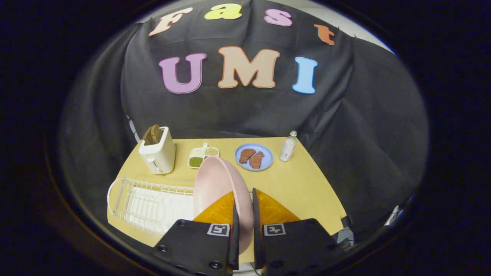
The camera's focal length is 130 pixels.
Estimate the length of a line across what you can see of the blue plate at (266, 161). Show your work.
Physical size ~ 19.2 cm
Edges: (235, 157), (272, 157)
Size in the image = 272 - 235 = 37 px
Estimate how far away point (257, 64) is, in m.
0.584
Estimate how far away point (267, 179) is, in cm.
53.0
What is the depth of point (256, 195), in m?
0.123
